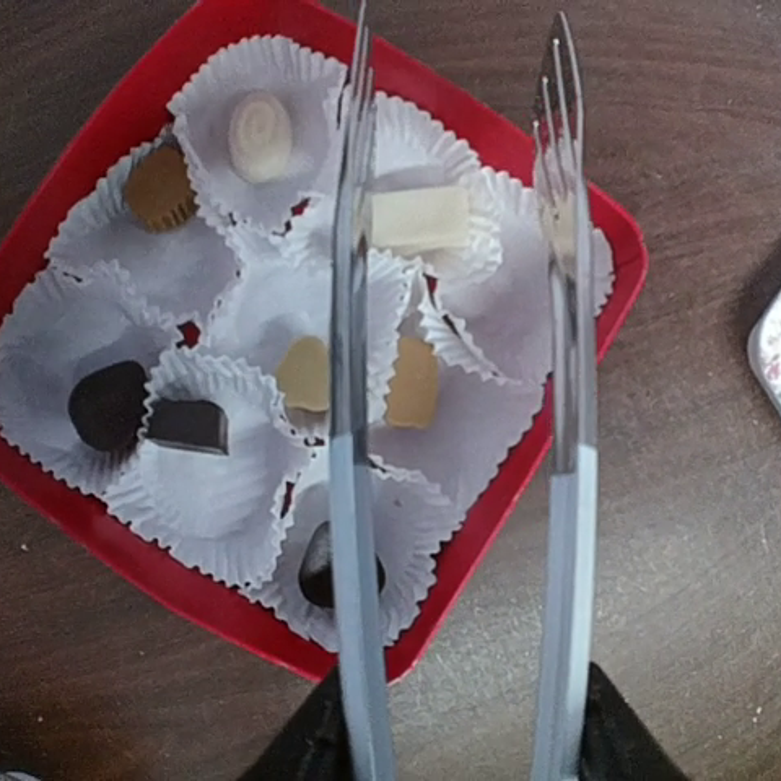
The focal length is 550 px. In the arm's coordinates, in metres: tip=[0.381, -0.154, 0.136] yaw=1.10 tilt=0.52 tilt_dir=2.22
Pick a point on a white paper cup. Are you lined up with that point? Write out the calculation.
White paper cup: pixel (77, 324)
Where the gripper would land: (396, 565)
Offset right in the image: about -0.121 m
Offset up in the image: about 0.085 m
Image right, in the arm's axes = (cos(yaw), sin(yaw)) = (cos(1.10), sin(1.10)) = (0.454, 0.891)
Image up, in the arm's axes = (-sin(yaw), cos(yaw)) = (-0.891, 0.454)
Move = offset right * image right + offset up * image up = -0.121 * (0.454, 0.891) + 0.085 * (-0.891, 0.454) = (-0.131, -0.069) m
New position = tip + move = (0.381, -0.154) + (-0.131, -0.069) = (0.250, -0.223) m
Distance to move = sqrt((-0.131)^2 + (-0.069)^2) = 0.148 m
Lined up (within 0.02 m)? 0.148 >= 0.02, so no
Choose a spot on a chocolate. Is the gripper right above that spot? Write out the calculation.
Chocolate: pixel (106, 402)
Where the gripper would land: (396, 565)
Offset right in the image: about -0.105 m
Offset up in the image: about 0.056 m
Image right, in the arm's axes = (cos(yaw), sin(yaw)) = (cos(1.10), sin(1.10)) = (0.454, 0.891)
Image up, in the arm's axes = (-sin(yaw), cos(yaw)) = (-0.891, 0.454)
Move = offset right * image right + offset up * image up = -0.105 * (0.454, 0.891) + 0.056 * (-0.891, 0.454) = (-0.098, -0.068) m
New position = tip + move = (0.381, -0.154) + (-0.098, -0.068) = (0.283, -0.222) m
Distance to move = sqrt((-0.098)^2 + (-0.068)^2) = 0.119 m
Lined up (within 0.02 m)? 0.119 >= 0.02, so no
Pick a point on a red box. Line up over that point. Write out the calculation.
Red box: pixel (130, 114)
Where the gripper would land: (396, 565)
Offset right in the image: about -0.100 m
Offset up in the image: about 0.155 m
Image right, in the arm's axes = (cos(yaw), sin(yaw)) = (cos(1.10), sin(1.10)) = (0.454, 0.891)
Image up, in the arm's axes = (-sin(yaw), cos(yaw)) = (-0.891, 0.454)
Move = offset right * image right + offset up * image up = -0.100 * (0.454, 0.891) + 0.155 * (-0.891, 0.454) = (-0.184, -0.019) m
New position = tip + move = (0.381, -0.154) + (-0.184, -0.019) = (0.197, -0.173) m
Distance to move = sqrt((-0.184)^2 + (-0.019)^2) = 0.185 m
Lined up before moving (within 0.02 m)? 0.185 >= 0.02, so no
